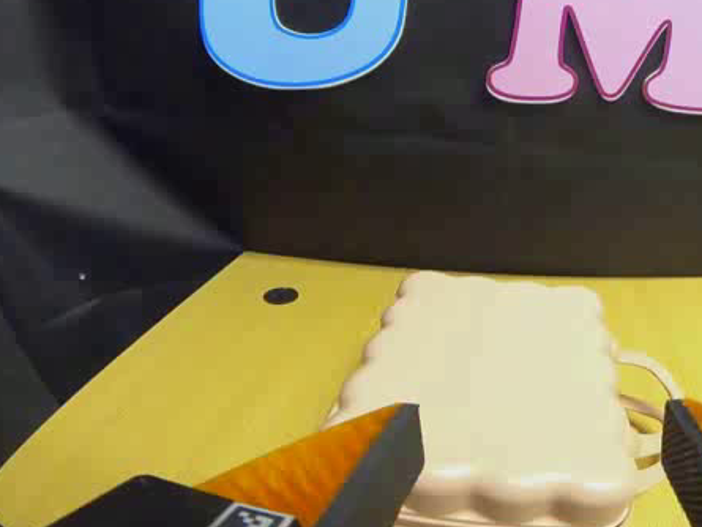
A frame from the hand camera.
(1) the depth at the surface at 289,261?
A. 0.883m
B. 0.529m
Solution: A.
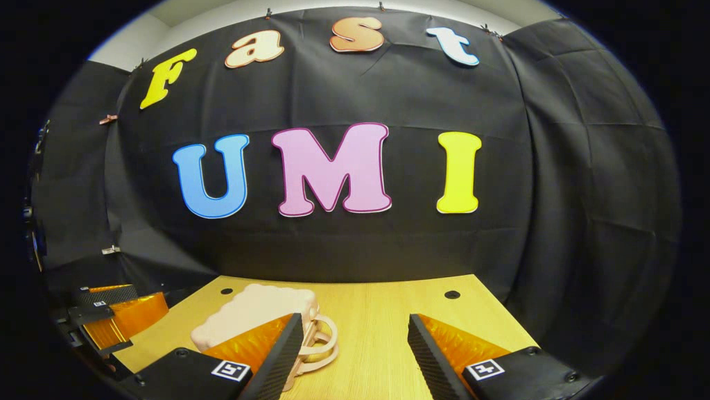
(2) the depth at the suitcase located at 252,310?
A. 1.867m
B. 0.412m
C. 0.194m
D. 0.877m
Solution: B.
